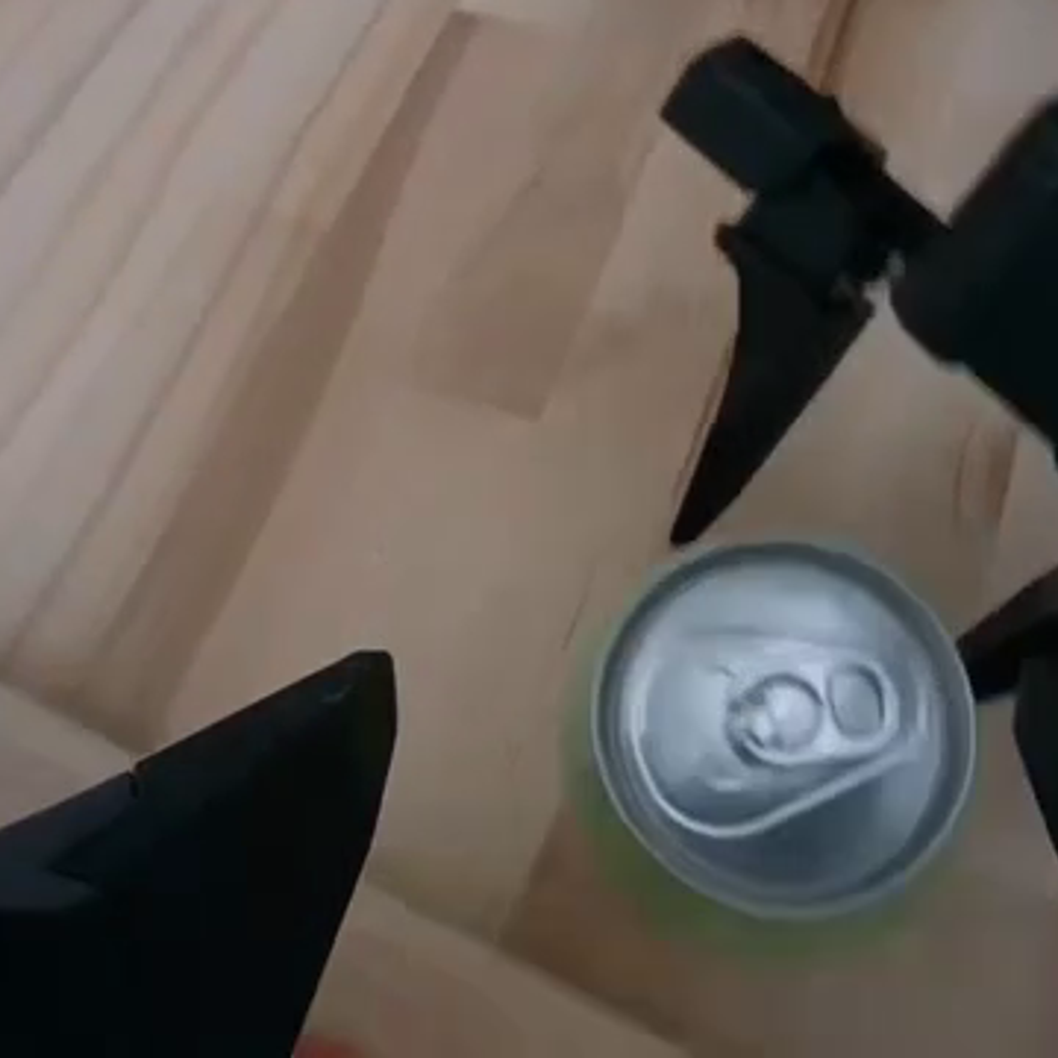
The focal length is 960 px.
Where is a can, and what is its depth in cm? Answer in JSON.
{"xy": [783, 703], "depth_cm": 12.8}
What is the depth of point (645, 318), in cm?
30.5
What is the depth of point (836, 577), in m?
0.131
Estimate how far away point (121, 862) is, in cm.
6.0
